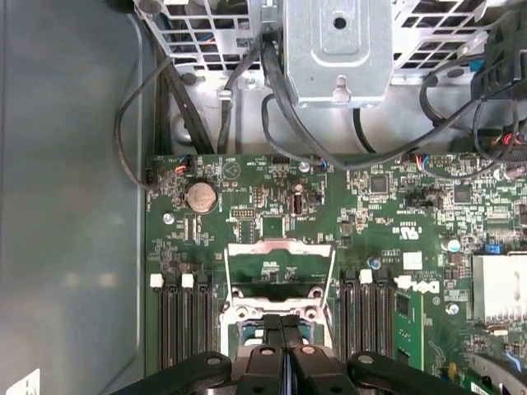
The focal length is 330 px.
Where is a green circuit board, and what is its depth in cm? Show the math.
Pixel: (387, 214)
Endpoints: (146, 264), (471, 268)
Apparent size = sqrt((471 - 146)^2 + (268 - 264)^2) = 325 px
Physical size ≈ 22.5 cm
Distance from the camera = focal length * physical size / apparent size = 330 * 22.5 / 325 = 22.8 cm
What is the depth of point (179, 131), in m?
0.24
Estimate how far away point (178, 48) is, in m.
0.21
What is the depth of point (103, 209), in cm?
17.6
